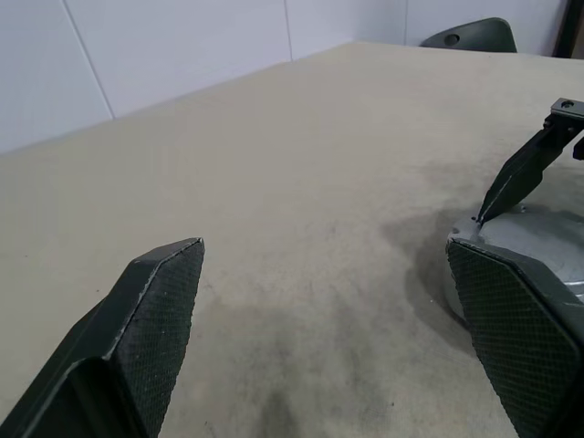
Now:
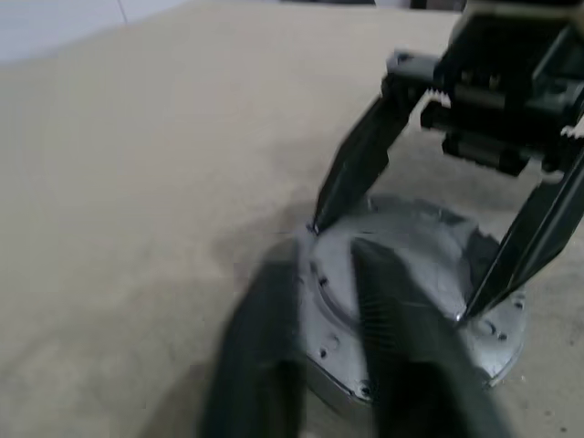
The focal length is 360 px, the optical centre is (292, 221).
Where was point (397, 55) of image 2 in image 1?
[561, 101]
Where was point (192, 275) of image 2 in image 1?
[368, 246]
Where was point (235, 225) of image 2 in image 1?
[399, 218]
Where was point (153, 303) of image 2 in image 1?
[340, 260]
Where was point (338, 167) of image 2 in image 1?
[506, 175]
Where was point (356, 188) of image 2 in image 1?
[516, 193]
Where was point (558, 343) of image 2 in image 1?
out of view
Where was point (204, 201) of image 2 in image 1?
[372, 199]
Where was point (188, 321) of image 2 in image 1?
[368, 275]
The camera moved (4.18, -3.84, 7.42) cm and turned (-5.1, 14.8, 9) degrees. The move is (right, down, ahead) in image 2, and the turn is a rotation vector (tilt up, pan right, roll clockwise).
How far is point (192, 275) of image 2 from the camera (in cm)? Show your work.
Same point in image 1: (368, 246)
Lens distortion: small
Without the rotation = (368, 246) rotated by (5.1, -14.8, -9) degrees = (275, 209)
Parallax in x = 275 - 192 = 83 px
Pixels from centre = 275 - 292 = -17 px
Depth = (focal length × move right - pixels from centre × move ahead) / parallax = (360 × 4.18 - (-17) × 7.42) / 83 = (1504.8 - (-126.14)) / 83 = 1630.94 / 83 = 19.6 cm
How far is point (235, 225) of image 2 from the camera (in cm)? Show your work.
Same point in image 1: (399, 218)
Lens distortion: small
Without the rotation = (399, 218) rotated by (5.1, -14.8, -9) degrees = (299, 178)
Parallax in x = 299 - 235 = 64 px
Pixels from centre = 299 - 292 = 7 px
Depth = (focal length × move right - pixels from centre × move ahead) / parallax = (360 × 4.18 - 7 × 7.42) / 64 = (1504.8 - 51.94) / 64 = 1452.86 / 64 = 22.7 cm
